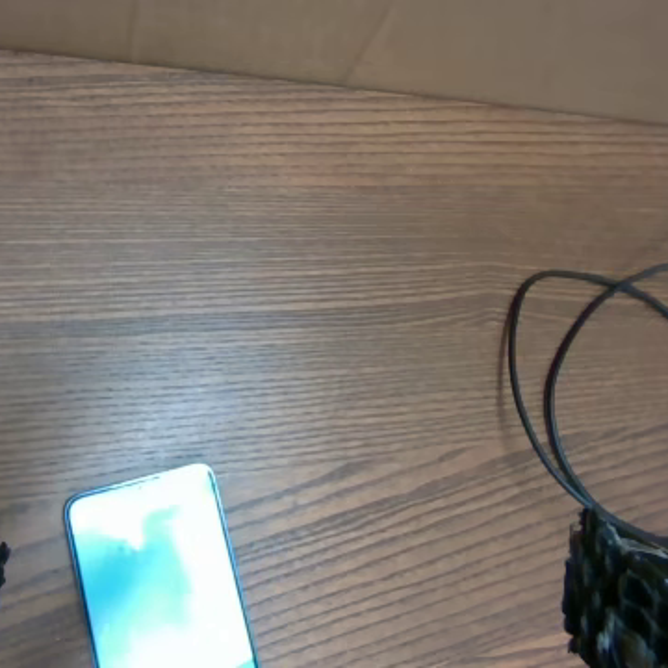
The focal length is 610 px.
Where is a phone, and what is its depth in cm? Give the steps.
Location: (149, 540)
Opposite edges: (82, 596), (234, 563)
Size in pixels = sqrt((234 - 82)^2 + (596 - 563)^2) = 156 px
Actual size: about 7.5 cm
Depth = focal length * actual size / size in pixels = 610 * 7.5 / 156 = 29.3 cm
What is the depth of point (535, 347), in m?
0.42
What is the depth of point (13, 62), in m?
0.35
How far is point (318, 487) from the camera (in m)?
0.34
